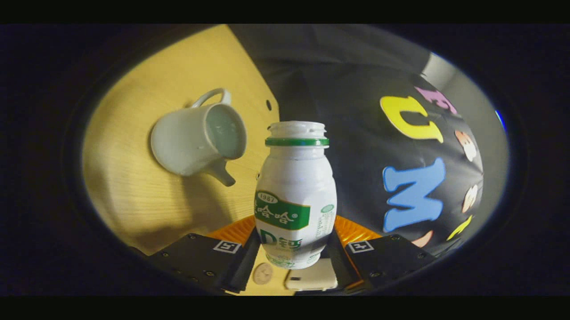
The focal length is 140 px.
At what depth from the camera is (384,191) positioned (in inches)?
14.61

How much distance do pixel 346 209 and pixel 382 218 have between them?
169 mm

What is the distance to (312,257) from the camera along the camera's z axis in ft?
0.34

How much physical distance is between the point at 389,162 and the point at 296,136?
49.1 cm

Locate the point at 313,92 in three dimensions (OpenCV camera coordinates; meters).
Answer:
(0.133, -0.414, 0.513)

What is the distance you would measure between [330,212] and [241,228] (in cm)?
8.0

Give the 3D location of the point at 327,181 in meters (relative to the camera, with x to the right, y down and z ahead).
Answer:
(0.027, 0.008, 0.085)

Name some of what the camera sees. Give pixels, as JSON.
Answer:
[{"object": "teapot", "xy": [191, 142]}, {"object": "open water bottle", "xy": [296, 195]}, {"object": "table", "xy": [133, 200]}]

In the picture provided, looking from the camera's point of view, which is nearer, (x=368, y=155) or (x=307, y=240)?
(x=307, y=240)

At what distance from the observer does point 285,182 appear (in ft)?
0.26

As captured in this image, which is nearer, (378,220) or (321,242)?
(321,242)

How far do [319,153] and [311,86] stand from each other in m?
0.62

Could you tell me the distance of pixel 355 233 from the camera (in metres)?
0.09

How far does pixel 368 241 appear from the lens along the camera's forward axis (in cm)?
6.9

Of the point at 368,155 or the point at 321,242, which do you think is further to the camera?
the point at 368,155

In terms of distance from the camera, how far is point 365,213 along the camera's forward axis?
0.38m

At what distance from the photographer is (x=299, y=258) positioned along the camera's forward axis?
97 millimetres

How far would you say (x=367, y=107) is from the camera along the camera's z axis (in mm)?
452
